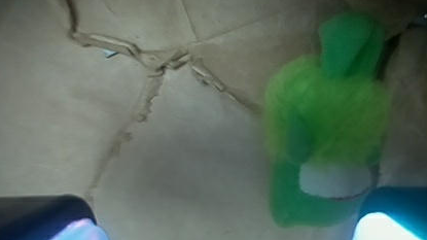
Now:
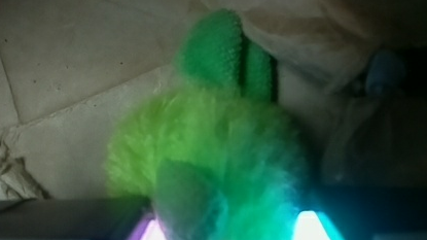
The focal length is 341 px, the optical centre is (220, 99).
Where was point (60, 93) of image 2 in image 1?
[220, 26]
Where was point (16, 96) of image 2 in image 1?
[194, 25]
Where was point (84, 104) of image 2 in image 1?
[235, 35]
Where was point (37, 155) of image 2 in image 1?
[207, 61]
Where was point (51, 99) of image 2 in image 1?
[215, 29]
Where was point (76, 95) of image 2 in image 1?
[230, 29]
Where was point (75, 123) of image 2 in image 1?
[229, 45]
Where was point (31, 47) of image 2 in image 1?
out of view
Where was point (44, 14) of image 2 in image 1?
out of view
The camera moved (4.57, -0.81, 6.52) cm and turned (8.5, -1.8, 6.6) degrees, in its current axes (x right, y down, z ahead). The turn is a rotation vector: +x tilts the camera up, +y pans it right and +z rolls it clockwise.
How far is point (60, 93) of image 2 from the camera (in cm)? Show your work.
Same point in image 1: (220, 26)
Lens distortion: small
With the camera's turn undone = (220, 26) rotated by (-8.5, 1.8, -6.6) degrees = (225, 77)
Disparity in x = 225 - 60 = 165 px
Pixels from centre = 225 - 220 = 5 px
Depth = (focal length * move right - pixels from centre * move ahead) / disparity = (341 * 4.57 - 5 * 6.52) / 165 = (1558.37 - 32.6) / 165 = 1525.77 / 165 = 9.2 cm
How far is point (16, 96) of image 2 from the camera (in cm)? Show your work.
Same point in image 1: (194, 25)
Lens distortion: too large to triangulate
Depth by eye: about 8.9 cm
